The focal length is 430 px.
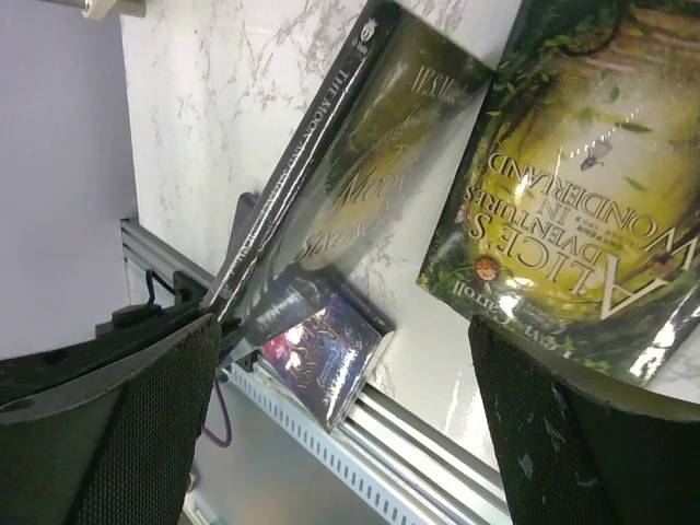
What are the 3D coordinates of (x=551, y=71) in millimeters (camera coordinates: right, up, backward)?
(107, 101, -222)

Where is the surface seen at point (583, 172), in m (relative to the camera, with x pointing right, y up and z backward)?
(0.124, 0.048, -0.223)

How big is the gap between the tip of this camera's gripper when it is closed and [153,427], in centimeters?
6.9

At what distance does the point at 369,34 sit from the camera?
163mm

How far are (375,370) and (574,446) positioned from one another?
1.048 ft

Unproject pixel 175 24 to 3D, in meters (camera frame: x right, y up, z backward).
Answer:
(-0.200, 0.277, -0.491)

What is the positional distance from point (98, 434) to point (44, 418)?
13 mm

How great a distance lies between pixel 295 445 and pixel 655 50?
0.496 meters

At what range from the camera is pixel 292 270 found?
24.2 cm

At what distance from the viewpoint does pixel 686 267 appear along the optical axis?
0.202 metres

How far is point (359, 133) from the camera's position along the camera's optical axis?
0.194 m

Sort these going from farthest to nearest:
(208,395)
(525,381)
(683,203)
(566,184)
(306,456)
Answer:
(306,456) > (566,184) > (683,203) > (208,395) > (525,381)

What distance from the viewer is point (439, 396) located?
0.347 metres

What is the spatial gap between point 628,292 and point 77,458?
0.245 metres

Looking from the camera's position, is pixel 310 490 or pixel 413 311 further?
pixel 310 490

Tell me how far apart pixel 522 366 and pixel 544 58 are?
0.622 feet

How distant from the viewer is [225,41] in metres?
0.431

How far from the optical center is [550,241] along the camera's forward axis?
0.243 m

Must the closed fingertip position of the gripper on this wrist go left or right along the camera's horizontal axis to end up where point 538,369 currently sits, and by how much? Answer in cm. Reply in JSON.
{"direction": "right", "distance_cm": 4.4}

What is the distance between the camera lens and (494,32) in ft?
0.828

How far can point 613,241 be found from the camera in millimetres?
221

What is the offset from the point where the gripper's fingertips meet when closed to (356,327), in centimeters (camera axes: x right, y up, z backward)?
(0.9, -3.4, -21.7)

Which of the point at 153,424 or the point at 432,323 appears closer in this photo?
the point at 153,424

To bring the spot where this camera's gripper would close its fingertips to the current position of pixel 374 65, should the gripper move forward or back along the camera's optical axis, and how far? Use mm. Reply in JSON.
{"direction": "forward", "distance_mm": 19}

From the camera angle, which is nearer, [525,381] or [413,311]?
[525,381]

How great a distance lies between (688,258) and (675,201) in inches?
1.10

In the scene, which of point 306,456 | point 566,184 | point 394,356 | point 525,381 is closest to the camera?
point 525,381
